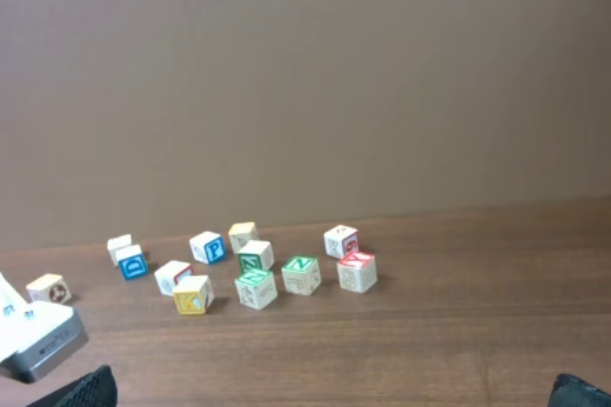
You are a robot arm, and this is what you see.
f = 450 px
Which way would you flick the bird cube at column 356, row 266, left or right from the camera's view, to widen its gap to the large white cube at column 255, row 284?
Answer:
Right
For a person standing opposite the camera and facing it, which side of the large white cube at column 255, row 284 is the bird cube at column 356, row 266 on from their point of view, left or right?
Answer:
Left
